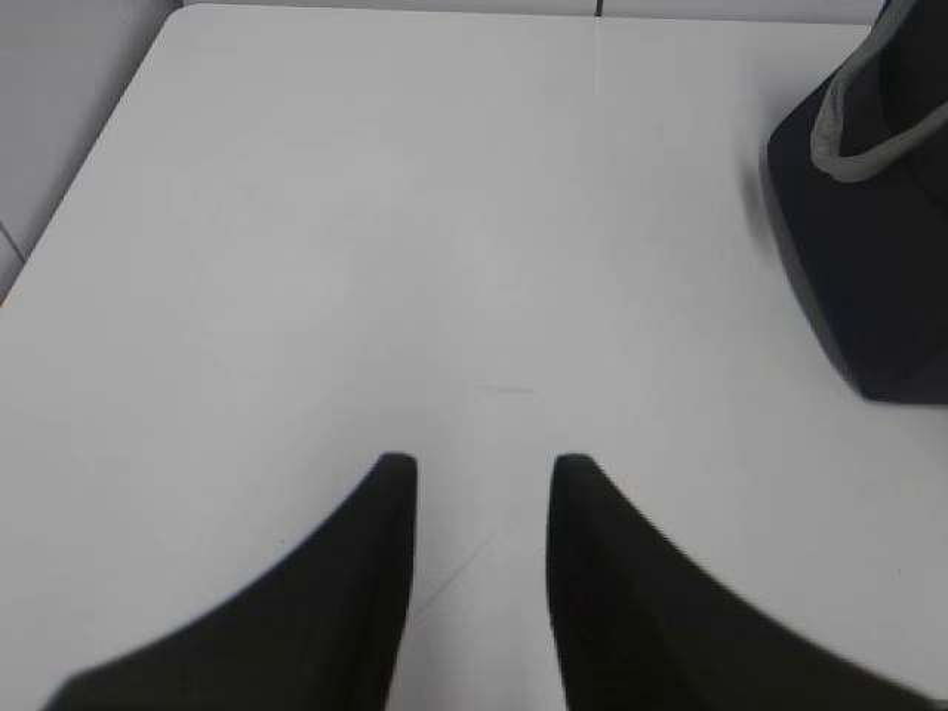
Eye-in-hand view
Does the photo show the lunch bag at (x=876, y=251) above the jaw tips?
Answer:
yes
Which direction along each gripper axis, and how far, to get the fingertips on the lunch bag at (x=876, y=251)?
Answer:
22.3 cm to the right, then 3.4 cm down, then 30.5 cm forward
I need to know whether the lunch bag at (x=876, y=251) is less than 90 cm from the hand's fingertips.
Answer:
yes
